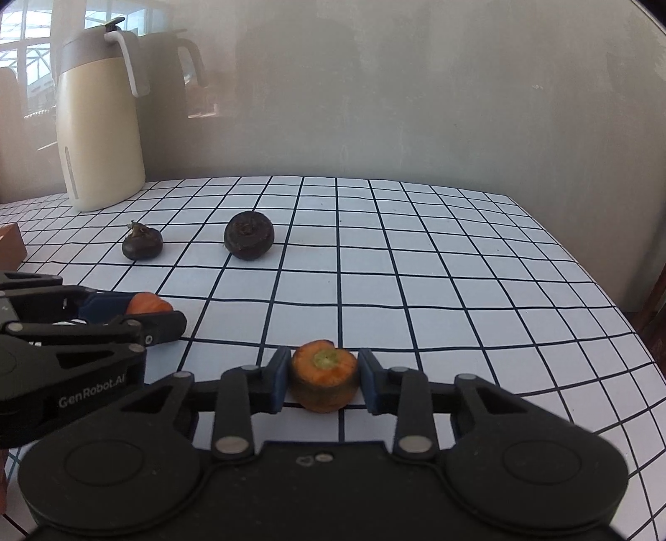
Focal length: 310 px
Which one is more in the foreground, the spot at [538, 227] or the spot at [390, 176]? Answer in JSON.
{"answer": "spot at [538, 227]"}
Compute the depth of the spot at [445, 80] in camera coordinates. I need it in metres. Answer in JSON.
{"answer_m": 0.383}
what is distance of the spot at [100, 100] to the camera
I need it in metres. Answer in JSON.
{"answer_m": 0.279}
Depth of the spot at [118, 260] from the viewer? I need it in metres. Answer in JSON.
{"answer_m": 0.251}
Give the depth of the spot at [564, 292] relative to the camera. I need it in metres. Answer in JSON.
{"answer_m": 0.242}
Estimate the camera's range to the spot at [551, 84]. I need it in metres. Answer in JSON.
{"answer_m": 0.358}
